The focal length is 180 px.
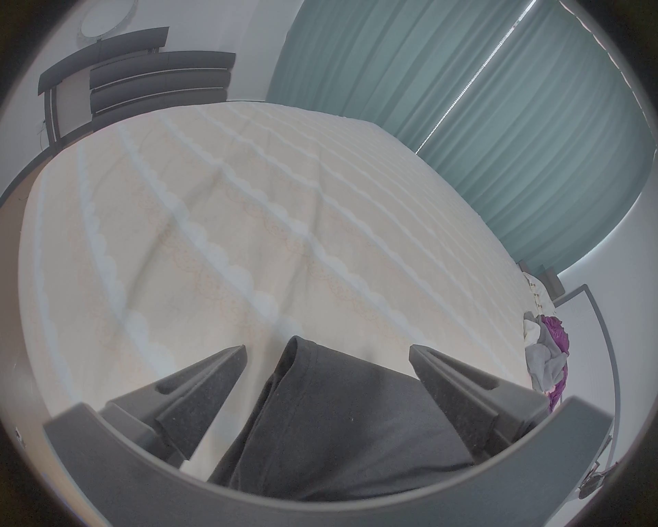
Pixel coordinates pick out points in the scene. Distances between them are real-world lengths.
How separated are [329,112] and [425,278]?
1768mm

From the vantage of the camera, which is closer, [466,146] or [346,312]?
[346,312]

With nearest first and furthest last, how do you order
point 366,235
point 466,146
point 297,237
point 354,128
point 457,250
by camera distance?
point 297,237, point 366,235, point 457,250, point 354,128, point 466,146

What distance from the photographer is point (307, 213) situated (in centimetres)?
19.7

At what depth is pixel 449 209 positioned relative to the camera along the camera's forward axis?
531mm

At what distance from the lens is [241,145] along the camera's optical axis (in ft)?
0.73

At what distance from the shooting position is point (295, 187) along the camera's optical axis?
0.22 metres

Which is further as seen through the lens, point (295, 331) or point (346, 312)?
point (346, 312)

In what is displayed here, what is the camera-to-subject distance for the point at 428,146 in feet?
3.48

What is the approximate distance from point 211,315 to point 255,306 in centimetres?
3.2

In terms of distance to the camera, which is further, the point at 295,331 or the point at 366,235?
the point at 366,235

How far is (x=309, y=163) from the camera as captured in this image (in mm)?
268

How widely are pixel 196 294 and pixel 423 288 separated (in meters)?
0.25

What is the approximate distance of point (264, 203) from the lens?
0.583 feet

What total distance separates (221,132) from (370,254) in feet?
1.01

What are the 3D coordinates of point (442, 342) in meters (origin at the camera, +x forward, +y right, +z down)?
(0.184, 0.139, 0.097)

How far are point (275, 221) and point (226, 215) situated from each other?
0.157 ft

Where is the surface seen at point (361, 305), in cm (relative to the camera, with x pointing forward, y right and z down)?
(16.2, 3.1, 4.0)

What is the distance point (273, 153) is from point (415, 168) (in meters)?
0.64

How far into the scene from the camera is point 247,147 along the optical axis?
227mm

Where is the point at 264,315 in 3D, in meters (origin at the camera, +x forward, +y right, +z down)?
(0.121, -0.046, 0.037)

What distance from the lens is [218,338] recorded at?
3.91 inches

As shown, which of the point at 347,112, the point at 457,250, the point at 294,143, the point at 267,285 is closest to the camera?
the point at 267,285
